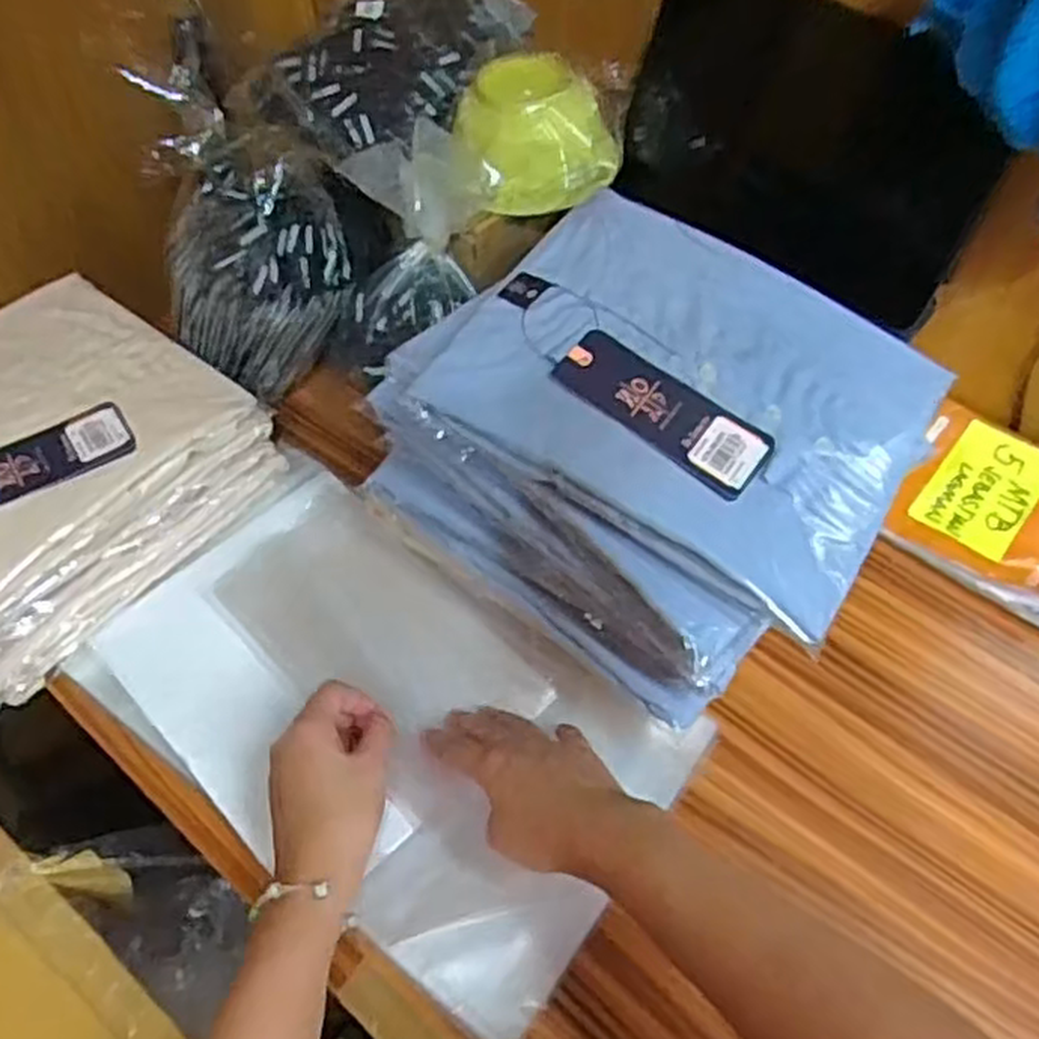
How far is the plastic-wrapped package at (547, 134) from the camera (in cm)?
64.4
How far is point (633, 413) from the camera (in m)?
0.49
